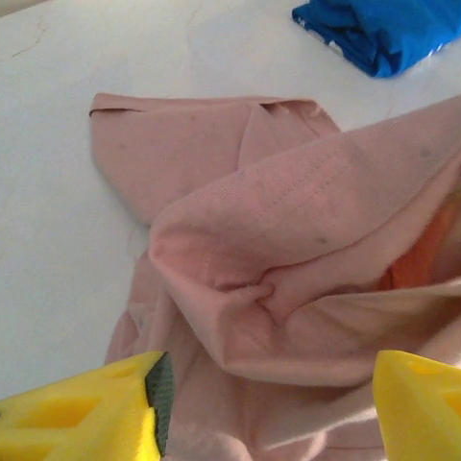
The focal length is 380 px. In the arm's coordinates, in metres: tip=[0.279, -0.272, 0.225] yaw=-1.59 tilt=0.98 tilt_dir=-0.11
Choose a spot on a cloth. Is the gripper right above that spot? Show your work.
Cloth: at (384, 37)
Spot straight below the gripper: (235, 422)
Error right in the image ≈ 0.154 m
Error up in the image ≈ 0.392 m
Image right, in the arm's axes = (cos(yaw), sin(yaw)) = (cos(-1.59), sin(-1.59)) = (-0.019, -1.000)
Image up, in the arm's axes = (-sin(yaw), cos(yaw)) = (1.000, -0.019)
Move = error right * image right + error up * image up = 0.154 * (-0.019, -1.000) + 0.392 * (1.000, -0.019) = (0.389, -0.161) m
Target = tip + move = (0.279, -0.272) + (0.389, -0.161) = (0.668, -0.433) m
Length of the move = sqrt(0.389^2 + (-0.161)^2) = 0.421 m
Lined up (within 0.02 m)? 0.421 >= 0.02, so no
